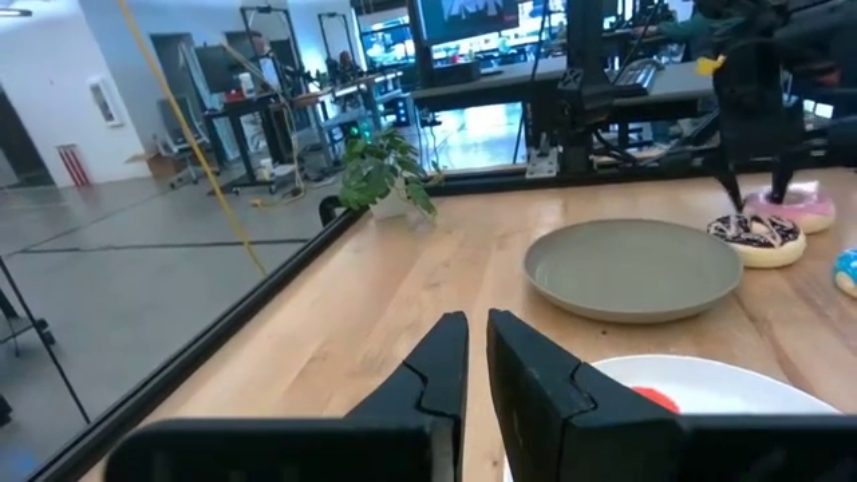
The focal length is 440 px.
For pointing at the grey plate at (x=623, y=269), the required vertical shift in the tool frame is down.
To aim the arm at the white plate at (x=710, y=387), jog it 18 cm right and 13 cm down.
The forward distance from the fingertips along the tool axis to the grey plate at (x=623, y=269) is 32 cm.
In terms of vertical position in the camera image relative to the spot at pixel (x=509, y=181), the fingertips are further down.
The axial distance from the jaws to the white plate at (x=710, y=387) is 14 cm.
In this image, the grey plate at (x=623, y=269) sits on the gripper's right.
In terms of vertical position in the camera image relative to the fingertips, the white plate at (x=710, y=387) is further down.
